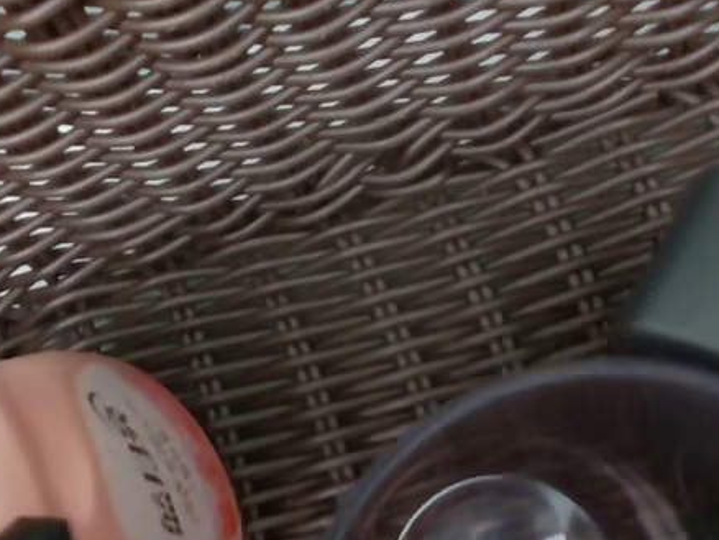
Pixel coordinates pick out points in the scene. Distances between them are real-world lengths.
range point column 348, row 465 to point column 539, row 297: 5.5 cm.
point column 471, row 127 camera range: 21.7 cm.
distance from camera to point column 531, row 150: 22.3 cm.
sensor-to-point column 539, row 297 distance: 21.7 cm.
